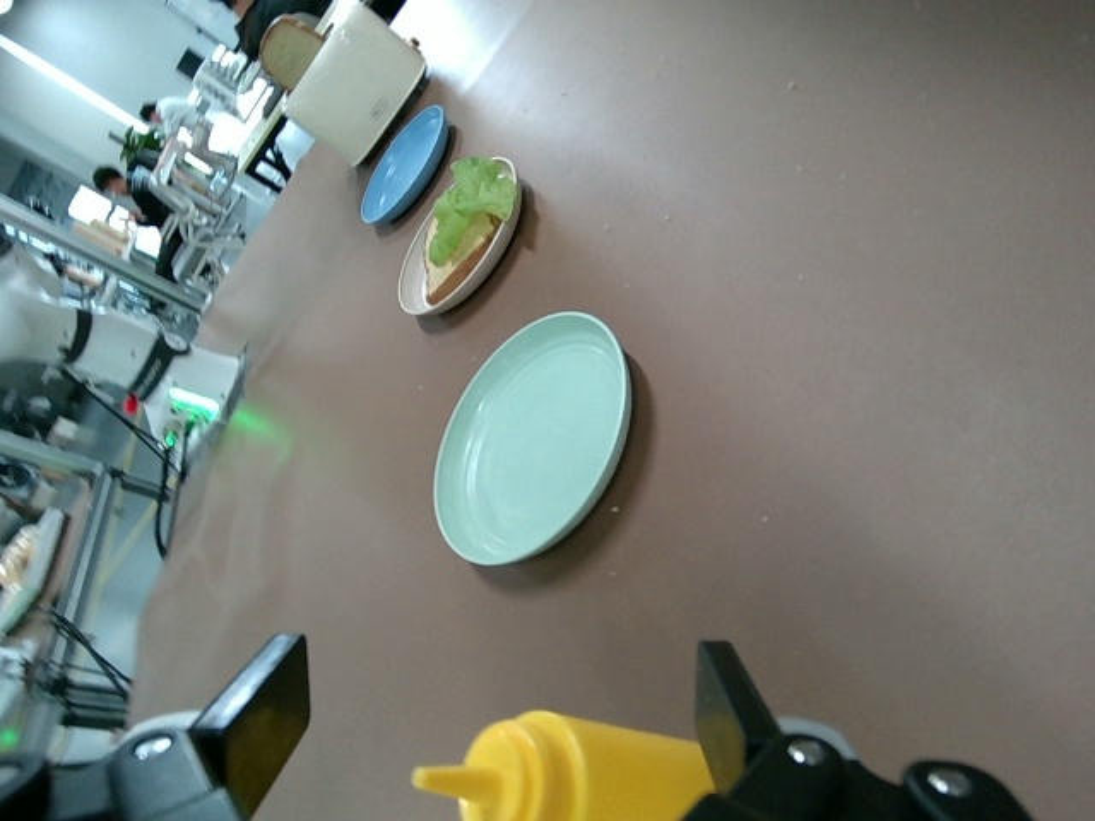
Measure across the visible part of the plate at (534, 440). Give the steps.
Actual size ~ 19.5 cm
Edge pixels: (468, 560), (599, 320)
Size in pixels = sqrt((599 - 468)**2 + (560 - 320)**2) = 273 px
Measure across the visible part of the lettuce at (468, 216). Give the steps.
Actual size ~ 10.9 cm
Edge pixels: (450, 257), (494, 162)
Size in pixels = sqrt((494 - 450)**2 + (257 - 162)**2) = 105 px
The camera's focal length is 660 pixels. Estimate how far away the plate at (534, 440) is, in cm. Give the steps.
Distance = focal length * actual size / size in pixels = 660 * 19.5 / 273 = 47.1 cm
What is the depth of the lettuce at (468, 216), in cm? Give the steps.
Distance = focal length * actual size / size in pixels = 660 * 10.9 / 105 = 68.5 cm
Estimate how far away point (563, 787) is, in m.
0.198
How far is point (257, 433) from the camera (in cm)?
99.9
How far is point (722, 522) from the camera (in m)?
0.363
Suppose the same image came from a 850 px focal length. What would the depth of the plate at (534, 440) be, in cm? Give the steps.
Distance = focal length * actual size / size in pixels = 850 * 19.5 / 273 = 60.7 cm
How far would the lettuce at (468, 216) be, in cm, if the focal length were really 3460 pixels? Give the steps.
Distance = focal length * actual size / size in pixels = 3460 * 10.9 / 105 = 359.2 cm
